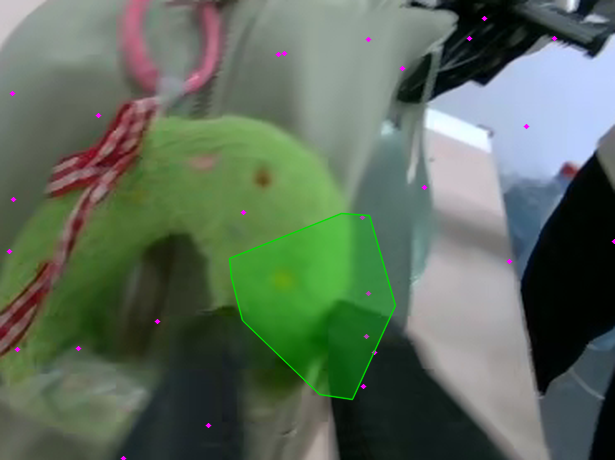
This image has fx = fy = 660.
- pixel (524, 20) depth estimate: 36.7 cm
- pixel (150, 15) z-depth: 13.4 cm
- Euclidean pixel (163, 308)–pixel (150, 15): 6.1 cm
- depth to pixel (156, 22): 13.3 cm
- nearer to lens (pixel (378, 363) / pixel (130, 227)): Pixel (378, 363)
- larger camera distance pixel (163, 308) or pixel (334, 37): Pixel (334, 37)
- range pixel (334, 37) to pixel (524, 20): 26.2 cm
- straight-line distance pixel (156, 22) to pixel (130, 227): 4.9 cm
